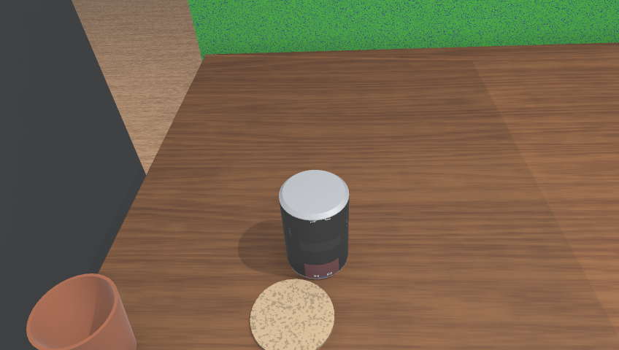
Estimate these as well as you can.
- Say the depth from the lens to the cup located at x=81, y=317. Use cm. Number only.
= 42
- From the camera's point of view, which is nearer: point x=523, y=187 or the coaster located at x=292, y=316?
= coaster located at x=292, y=316
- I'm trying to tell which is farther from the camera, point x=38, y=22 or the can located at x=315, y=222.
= point x=38, y=22
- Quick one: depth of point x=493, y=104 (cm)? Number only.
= 73
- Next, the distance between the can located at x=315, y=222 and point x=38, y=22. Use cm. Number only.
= 72
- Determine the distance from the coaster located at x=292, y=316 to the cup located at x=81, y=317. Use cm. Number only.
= 21
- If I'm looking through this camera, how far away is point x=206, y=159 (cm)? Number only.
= 65
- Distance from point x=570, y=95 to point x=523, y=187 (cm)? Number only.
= 28
